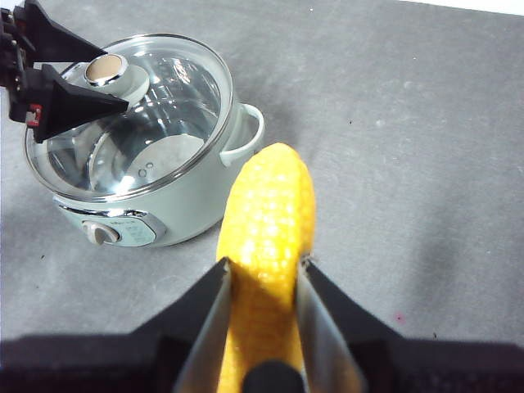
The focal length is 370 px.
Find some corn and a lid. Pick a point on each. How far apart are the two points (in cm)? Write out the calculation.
Corn: pixel (268, 224), depth ≈ 12.4 cm
Lid: pixel (126, 155), depth ≈ 50.3 cm
Offset in the image plane ≈ 20.3 cm
Depth offset = 50.3 - 12.4 = 37.9 cm
Distance = √(offset in the image plane² + depth offset²) = √(20.3² + 37.9²) = 43.0 cm
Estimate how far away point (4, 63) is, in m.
0.300
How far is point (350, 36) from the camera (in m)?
0.610
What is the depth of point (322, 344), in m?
0.093
